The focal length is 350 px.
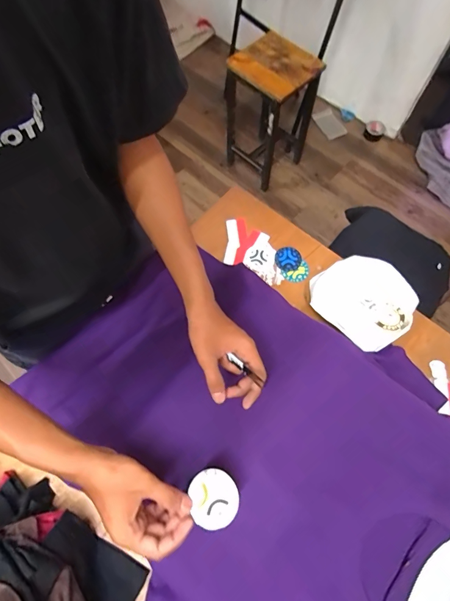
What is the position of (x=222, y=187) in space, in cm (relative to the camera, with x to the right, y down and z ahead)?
(-1.1, -58.6, 179.7)

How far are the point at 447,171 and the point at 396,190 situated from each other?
0.956 feet

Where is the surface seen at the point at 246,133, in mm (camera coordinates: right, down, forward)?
(118, -911, 1885)

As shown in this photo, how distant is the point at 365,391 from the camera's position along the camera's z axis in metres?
0.542

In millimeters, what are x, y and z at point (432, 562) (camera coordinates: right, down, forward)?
(279, 352, 465)

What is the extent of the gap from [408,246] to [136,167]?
950 millimetres

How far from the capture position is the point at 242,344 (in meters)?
0.453

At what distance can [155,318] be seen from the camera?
73.9 cm

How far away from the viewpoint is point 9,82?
0.233m

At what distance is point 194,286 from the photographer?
459 millimetres

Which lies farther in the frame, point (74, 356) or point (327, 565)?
point (74, 356)

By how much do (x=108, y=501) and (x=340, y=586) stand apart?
12.72 inches

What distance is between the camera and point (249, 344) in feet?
1.498

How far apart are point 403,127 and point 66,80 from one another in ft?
6.782

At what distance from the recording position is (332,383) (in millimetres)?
557

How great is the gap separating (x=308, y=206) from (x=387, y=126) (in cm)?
63.2

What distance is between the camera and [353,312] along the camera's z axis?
0.707 m

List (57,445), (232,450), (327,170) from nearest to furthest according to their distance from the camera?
(57,445) < (232,450) < (327,170)

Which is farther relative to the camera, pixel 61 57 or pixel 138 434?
pixel 138 434

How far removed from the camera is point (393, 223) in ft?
3.684

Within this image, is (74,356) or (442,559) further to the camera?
(74,356)

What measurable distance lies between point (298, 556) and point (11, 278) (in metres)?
0.502

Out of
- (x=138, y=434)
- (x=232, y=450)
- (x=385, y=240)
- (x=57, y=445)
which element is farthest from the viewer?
(x=385, y=240)
